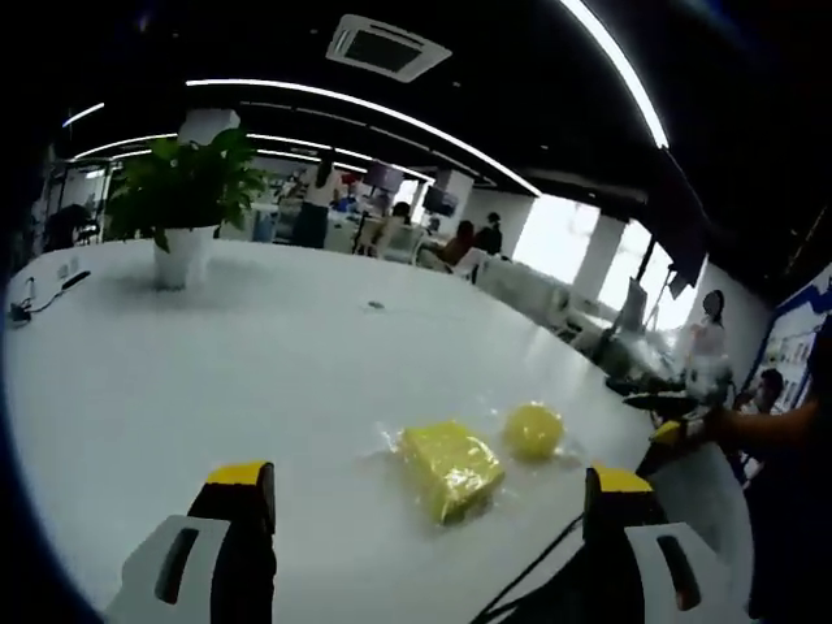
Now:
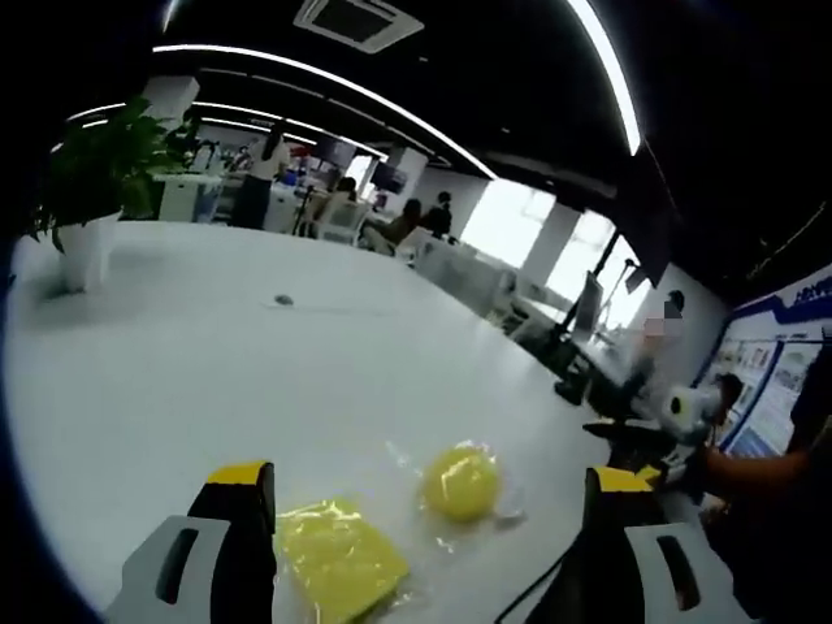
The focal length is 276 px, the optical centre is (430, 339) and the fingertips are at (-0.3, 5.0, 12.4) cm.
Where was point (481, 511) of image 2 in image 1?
[551, 452]
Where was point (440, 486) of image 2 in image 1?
[521, 429]
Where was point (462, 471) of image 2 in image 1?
[536, 416]
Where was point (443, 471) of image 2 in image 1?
[523, 419]
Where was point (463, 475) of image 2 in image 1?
[537, 419]
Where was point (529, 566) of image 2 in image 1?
[580, 500]
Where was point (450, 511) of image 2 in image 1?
[529, 448]
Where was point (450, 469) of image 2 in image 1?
[528, 418]
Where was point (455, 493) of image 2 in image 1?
[533, 435]
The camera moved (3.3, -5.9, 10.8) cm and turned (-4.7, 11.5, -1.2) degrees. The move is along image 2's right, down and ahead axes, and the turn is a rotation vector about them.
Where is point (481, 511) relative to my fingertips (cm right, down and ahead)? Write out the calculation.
In image 1: (551, 452)
Lens distortion: too large to triangulate
Depth by eye ~ 22.7 cm
Right of the camera ~ 5.0 cm
Down from the camera ~ 16.7 cm
From the fingertips = (right, down, depth) - fingertips = (5.0, 16.7, 22.7) - (-0.3, 5.0, 12.4) = (5.3, 11.7, 10.3) cm
Is that point where the fingertips would close? no
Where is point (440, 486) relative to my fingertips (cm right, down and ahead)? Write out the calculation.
In image 1: (521, 429)
Lens distortion: too large to triangulate
Depth by eye ~ 22.9 cm
Right of the camera ~ 0.9 cm
Down from the camera ~ 13.6 cm
From the fingertips = (right, down, depth) - fingertips = (0.9, 13.6, 22.9) - (-0.3, 5.0, 12.4) = (1.2, 8.6, 10.5) cm
Is that point where the fingertips would close? no
